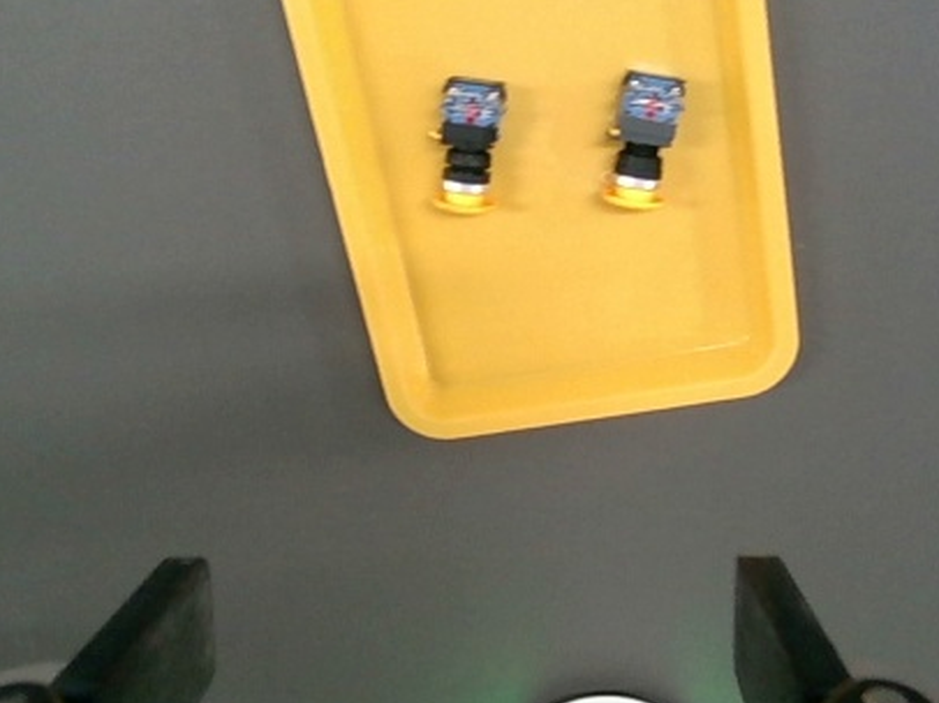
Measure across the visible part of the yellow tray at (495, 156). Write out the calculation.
Actual size ~ 26.5 cm
Edge pixels: (331, 188), (774, 103)
Apparent size = sqrt((774 - 331)**2 + (188 - 103)**2) = 451 px
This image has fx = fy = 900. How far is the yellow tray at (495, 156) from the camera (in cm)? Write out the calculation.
Distance = focal length * actual size / apparent size = 900 * 26.5 / 451 = 52.9 cm
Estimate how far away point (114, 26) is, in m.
0.546
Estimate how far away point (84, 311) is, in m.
0.608
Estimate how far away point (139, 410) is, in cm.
63.1
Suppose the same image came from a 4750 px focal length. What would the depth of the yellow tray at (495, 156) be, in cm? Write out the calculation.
Distance = focal length * actual size / apparent size = 4750 * 26.5 / 451 = 279.1 cm
